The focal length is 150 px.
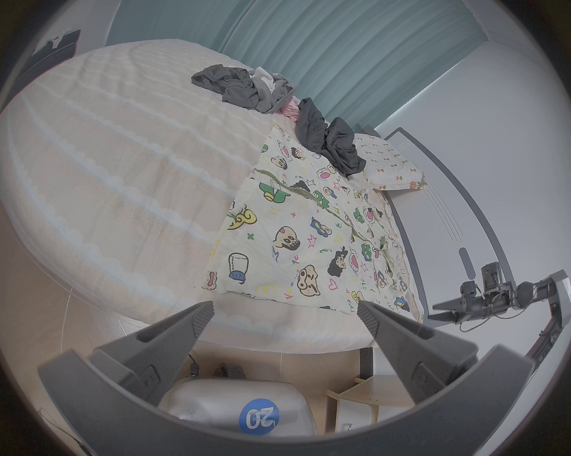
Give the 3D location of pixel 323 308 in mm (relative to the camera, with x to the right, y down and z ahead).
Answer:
(59, 125, 218)

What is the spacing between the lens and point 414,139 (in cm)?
87.5

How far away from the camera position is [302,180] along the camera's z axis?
32.9 centimetres

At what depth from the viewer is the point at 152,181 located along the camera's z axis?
0.146 m

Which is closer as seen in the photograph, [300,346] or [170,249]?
[170,249]

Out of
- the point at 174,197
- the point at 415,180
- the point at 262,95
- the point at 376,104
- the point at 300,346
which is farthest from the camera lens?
the point at 376,104

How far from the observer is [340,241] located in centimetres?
29.9

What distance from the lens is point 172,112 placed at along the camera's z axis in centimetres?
20.9

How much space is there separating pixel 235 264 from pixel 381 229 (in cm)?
48.8

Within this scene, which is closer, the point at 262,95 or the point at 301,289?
the point at 301,289

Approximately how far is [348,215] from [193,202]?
37.4 cm

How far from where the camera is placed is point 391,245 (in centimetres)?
45.1

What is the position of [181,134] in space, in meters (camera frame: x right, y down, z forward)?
(-0.171, -0.155, 0.200)

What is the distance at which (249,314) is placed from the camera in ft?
0.517

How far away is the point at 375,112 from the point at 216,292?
1.950 metres

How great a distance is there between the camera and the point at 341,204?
412 mm

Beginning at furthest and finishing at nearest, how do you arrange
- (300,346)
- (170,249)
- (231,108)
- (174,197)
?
(231,108)
(300,346)
(174,197)
(170,249)

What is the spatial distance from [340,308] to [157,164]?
0.352m

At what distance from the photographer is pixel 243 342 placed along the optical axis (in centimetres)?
15.9

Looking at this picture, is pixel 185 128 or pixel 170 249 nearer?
pixel 170 249

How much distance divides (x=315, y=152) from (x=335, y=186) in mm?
133

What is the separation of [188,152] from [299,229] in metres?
0.211

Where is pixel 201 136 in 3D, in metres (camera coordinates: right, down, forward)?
(-0.147, -0.161, 0.225)
